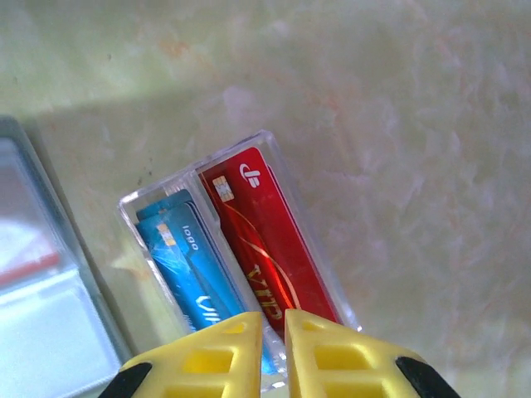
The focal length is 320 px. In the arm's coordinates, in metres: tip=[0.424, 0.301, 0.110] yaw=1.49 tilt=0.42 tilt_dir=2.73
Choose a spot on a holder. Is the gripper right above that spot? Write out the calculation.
Holder: pixel (42, 315)
Spot straight below the gripper: (257, 281)
Error right in the picture ≈ -0.110 m
Error up in the picture ≈ -0.023 m
Picture right, in the arm's axes = (cos(yaw), sin(yaw)) = (cos(1.49), sin(1.49)) = (0.081, 0.997)
Picture up, in the arm's axes = (-sin(yaw), cos(yaw)) = (-0.997, 0.081)
Move = error right × picture right + error up × picture up = -0.110 × (0.081, 0.997) + (-0.023) × (-0.997, 0.081) = (0.014, -0.112) m
New position = tip + move = (0.424, 0.301) + (0.014, -0.112) = (0.438, 0.189) m
Length of the move = √(0.014² + (-0.112)²) = 0.113 m
Lined up (within 0.02 m)? 0.113 ≥ 0.02, so no
